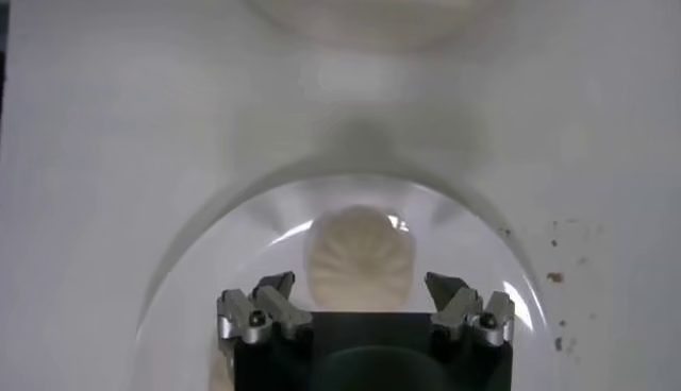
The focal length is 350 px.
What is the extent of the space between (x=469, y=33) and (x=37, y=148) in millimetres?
363

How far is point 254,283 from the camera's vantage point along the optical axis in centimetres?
26.2

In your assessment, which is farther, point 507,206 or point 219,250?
point 507,206

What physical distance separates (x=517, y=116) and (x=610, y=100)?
9.4 cm

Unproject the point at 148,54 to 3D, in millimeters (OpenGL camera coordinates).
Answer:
(-157, 114, -276)

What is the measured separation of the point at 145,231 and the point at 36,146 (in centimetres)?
10.4

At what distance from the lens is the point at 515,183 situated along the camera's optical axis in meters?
0.300

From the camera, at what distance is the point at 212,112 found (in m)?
0.278

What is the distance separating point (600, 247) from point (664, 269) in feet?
0.209

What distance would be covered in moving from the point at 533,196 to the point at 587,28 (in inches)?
6.63

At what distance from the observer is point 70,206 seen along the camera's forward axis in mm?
261

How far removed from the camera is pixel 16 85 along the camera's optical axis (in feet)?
0.868

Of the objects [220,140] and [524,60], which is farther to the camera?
[524,60]

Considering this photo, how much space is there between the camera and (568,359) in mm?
292

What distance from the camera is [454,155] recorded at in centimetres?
29.6

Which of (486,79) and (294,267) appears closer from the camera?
(294,267)

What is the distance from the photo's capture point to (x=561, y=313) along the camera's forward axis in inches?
11.61

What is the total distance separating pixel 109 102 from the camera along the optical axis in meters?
0.270

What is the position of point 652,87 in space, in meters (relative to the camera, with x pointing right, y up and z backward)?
(0.287, 0.102, -0.322)

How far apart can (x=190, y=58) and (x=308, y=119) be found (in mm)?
106

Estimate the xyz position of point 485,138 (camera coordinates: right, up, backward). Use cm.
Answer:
(12.2, 5.0, -30.0)
